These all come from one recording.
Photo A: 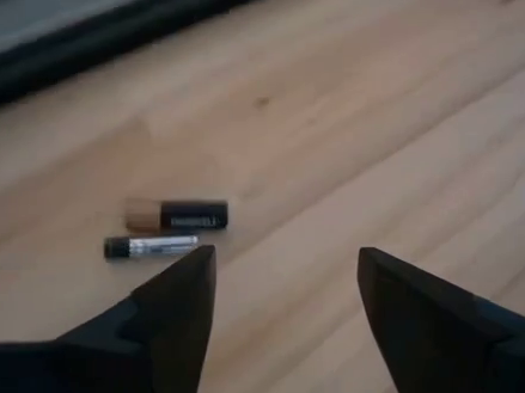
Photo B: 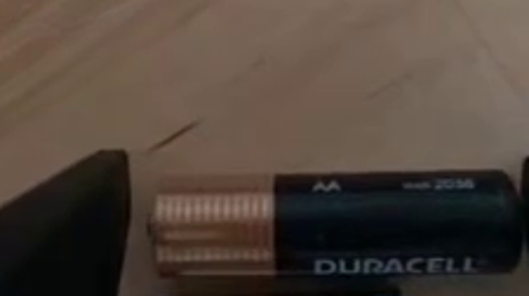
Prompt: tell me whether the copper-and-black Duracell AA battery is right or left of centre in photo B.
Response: right

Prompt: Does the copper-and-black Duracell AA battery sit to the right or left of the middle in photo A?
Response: left

